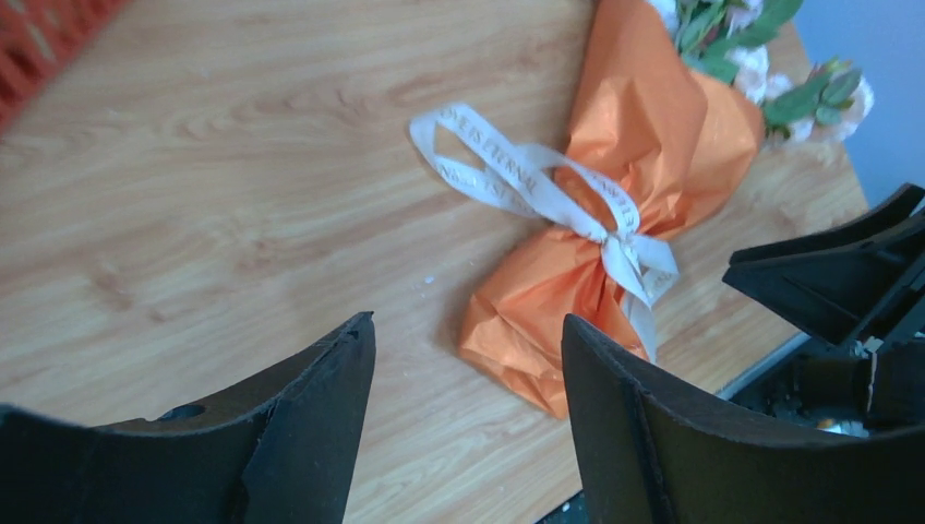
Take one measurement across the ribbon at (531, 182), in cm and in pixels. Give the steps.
Real span ≈ 25.6 cm
Edge pixels: (444, 106), (660, 295)
Span in pixels = √((660 - 444)² + (295 - 106)²) = 287 px
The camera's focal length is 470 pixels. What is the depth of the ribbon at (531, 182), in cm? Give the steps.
Distance = focal length · real span / span in pixels = 470 · 25.6 / 287 = 41.9 cm
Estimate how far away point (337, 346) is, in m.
0.109
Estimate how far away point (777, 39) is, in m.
0.583
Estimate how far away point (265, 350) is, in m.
0.321
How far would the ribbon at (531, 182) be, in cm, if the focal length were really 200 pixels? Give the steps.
Distance = focal length · real span / span in pixels = 200 · 25.6 / 287 = 17.8 cm
